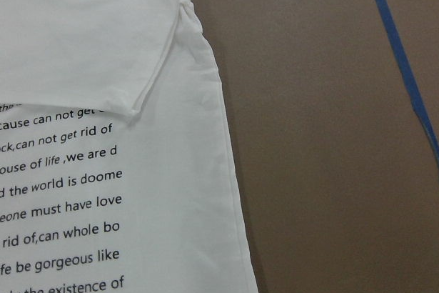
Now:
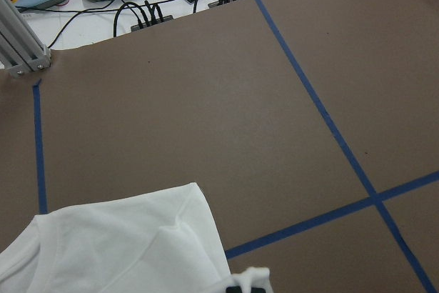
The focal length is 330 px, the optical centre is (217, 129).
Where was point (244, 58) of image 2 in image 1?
out of view
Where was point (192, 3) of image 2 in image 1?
out of view
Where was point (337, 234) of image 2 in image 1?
out of view
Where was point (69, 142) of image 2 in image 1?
out of view
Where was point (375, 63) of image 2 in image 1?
out of view
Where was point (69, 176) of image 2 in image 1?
out of view
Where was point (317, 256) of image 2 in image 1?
out of view
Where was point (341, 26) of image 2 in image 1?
out of view
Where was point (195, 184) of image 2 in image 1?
out of view
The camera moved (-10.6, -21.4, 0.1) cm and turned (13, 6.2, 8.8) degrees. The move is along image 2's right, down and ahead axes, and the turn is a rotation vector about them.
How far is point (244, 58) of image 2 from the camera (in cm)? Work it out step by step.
Match in image 1: out of view, so can't triangulate
Depth ≈ 52.3 cm
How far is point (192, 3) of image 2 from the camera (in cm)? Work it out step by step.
Match in image 1: out of view, so can't triangulate
Depth ≈ 75.6 cm
